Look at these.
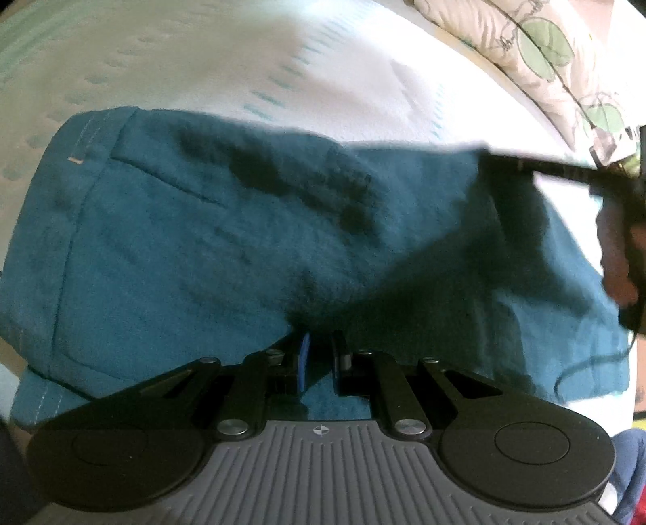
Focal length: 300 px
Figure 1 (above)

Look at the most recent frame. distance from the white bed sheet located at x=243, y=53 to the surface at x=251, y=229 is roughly 18.9 centimetres
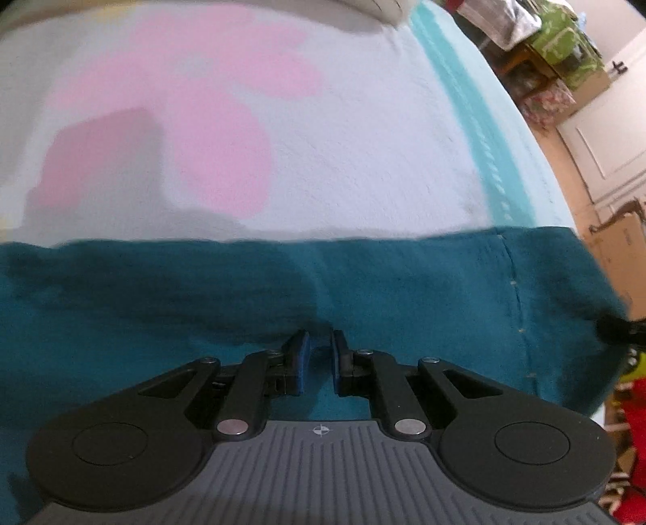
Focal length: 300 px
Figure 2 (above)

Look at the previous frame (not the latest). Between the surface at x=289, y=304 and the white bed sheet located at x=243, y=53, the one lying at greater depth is the white bed sheet located at x=243, y=53.
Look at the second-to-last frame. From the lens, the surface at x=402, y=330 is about 15.6 centimetres away.
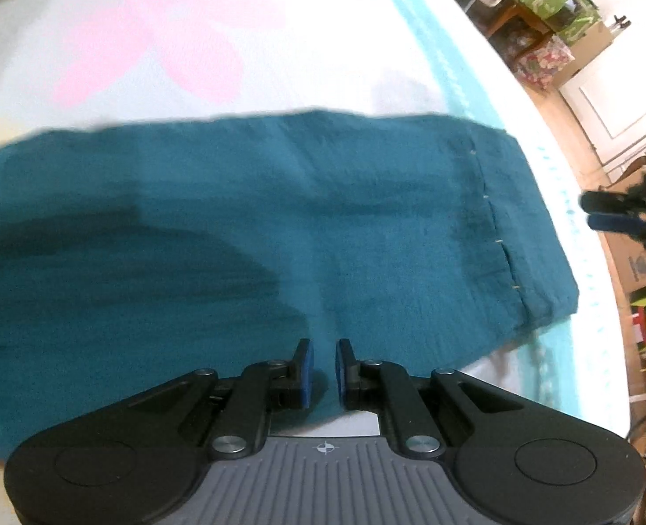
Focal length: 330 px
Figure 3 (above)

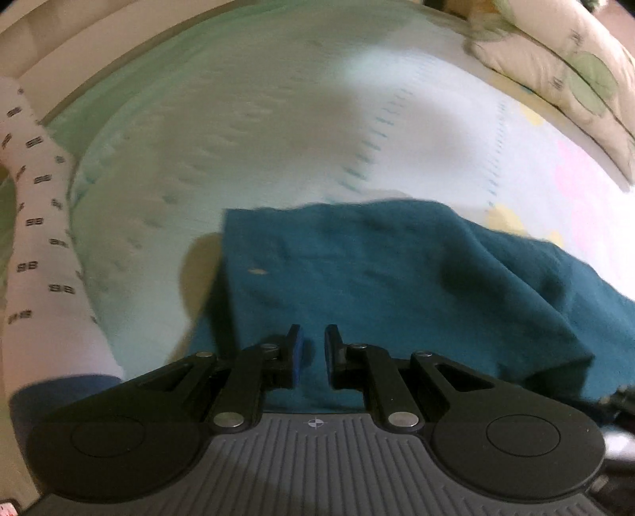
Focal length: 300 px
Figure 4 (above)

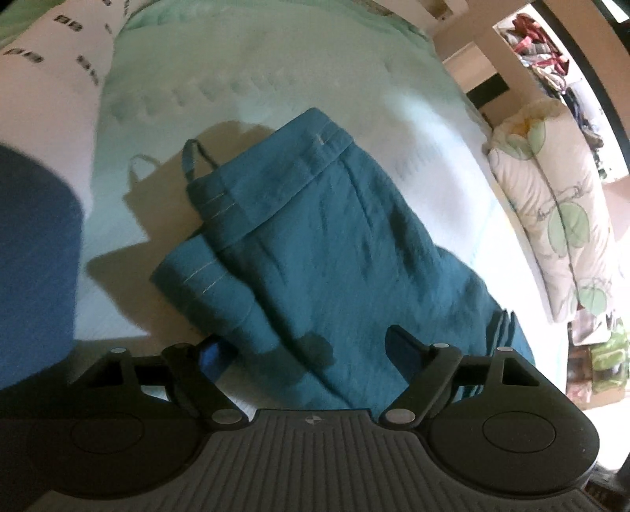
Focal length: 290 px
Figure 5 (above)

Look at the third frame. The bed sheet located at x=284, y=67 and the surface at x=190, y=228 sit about 18.6 centimetres from each other.
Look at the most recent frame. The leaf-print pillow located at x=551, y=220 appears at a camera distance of 55.5 centimetres.
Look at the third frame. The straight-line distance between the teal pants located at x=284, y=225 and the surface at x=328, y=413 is 10.6 centimetres.
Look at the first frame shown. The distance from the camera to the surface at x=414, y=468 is 4.6 centimetres.
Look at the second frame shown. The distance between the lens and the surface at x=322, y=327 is 14.9 centimetres.
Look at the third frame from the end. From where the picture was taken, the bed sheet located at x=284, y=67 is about 25.5 centimetres away.
